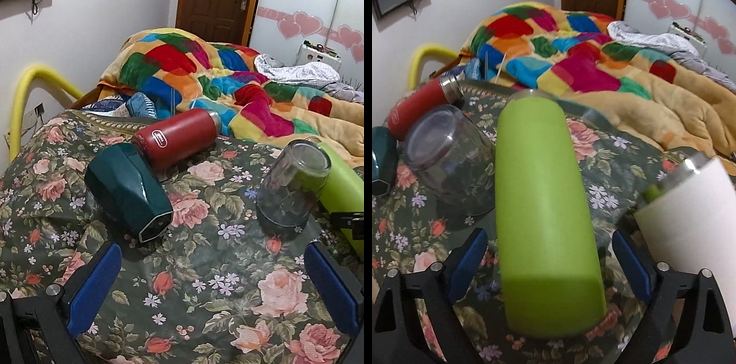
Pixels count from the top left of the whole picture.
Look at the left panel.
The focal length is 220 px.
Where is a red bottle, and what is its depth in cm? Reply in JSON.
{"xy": [176, 138], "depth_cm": 25.8}
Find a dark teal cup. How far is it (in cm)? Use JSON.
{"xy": [130, 190], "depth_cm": 18.3}
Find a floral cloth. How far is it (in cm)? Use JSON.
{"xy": [212, 290], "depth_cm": 18.7}
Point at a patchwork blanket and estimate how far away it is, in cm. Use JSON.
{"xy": [212, 69], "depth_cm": 77.1}
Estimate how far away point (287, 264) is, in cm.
21.1
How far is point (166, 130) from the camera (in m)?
0.253
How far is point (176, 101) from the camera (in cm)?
53.9
